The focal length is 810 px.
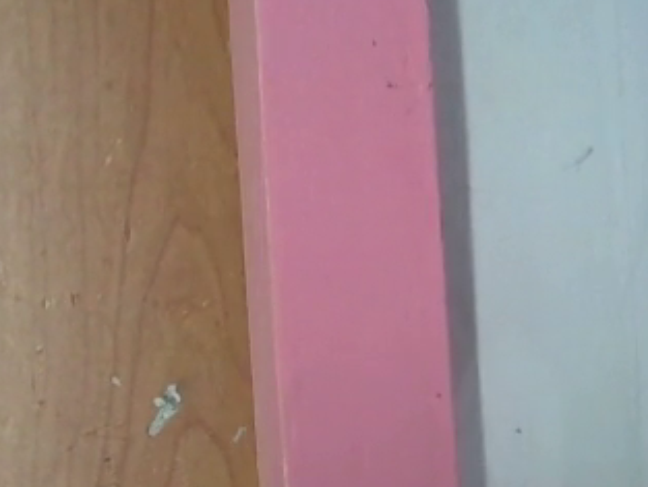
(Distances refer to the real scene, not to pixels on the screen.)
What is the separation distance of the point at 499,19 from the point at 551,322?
2.94 inches

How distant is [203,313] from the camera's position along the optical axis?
0.205 meters

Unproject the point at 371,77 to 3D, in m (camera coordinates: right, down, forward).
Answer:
(0.005, -0.018, 0.094)

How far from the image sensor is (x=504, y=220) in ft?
0.638

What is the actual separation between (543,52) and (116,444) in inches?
5.65

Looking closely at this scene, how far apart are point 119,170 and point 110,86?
0.021m

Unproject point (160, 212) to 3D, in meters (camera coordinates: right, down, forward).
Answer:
(-0.041, -0.007, 0.207)

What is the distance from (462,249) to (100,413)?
0.323 feet

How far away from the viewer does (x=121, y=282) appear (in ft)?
0.674

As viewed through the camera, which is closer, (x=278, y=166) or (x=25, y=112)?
(x=278, y=166)

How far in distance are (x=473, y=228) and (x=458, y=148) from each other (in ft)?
0.065

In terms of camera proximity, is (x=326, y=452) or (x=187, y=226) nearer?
(x=326, y=452)

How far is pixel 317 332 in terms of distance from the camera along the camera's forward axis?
9.1 centimetres

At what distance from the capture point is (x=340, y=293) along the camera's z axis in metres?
0.091

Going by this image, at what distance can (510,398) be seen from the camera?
19.0 centimetres

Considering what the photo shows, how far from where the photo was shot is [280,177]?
9.1 centimetres

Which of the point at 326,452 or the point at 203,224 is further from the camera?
the point at 203,224

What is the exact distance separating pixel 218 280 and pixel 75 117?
0.054 metres

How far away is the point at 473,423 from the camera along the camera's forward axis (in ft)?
0.619

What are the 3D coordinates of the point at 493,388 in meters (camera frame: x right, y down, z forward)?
(0.041, 0.035, 0.190)

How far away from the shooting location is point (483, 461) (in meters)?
0.189
